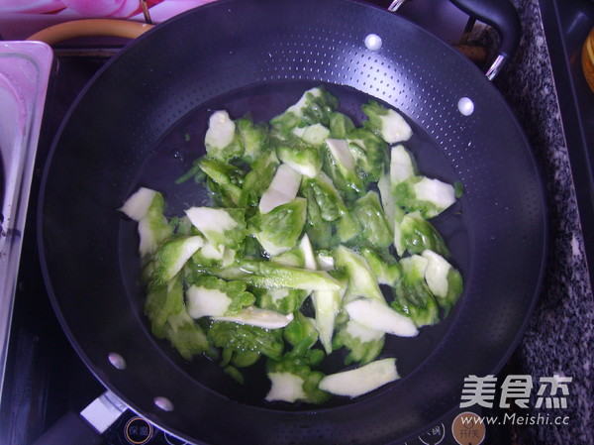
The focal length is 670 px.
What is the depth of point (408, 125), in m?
0.49
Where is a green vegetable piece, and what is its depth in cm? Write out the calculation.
Position in the image: (287, 277)
Edge pixels: (240, 267), (341, 285)
Size in pixels = √((341 - 240)² + (285 - 267)²) = 103 px
Physical size ≈ 6.8 cm
Distance = focal length · physical size / size in pixels = 670 · 6.8 / 103 = 44.2 cm
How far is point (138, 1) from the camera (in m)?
0.48
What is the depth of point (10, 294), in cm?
39.0
